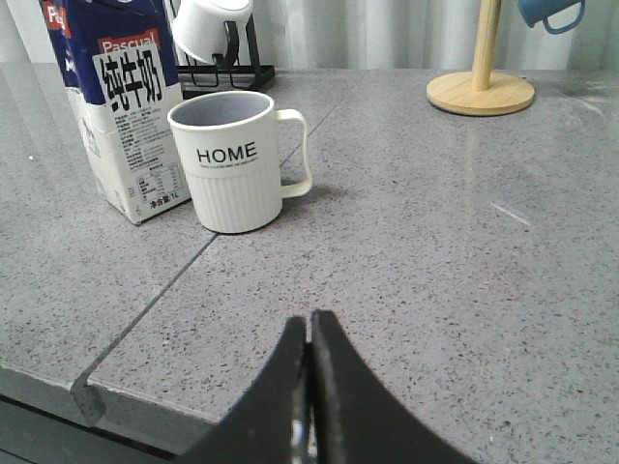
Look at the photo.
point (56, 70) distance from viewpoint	92.2 cm
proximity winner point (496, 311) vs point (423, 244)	point (496, 311)
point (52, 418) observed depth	29.0 cm
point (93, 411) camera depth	28.5 cm
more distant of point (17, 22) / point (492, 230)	point (17, 22)
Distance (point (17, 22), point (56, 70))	17.3 cm
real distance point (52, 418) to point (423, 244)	27.1 cm
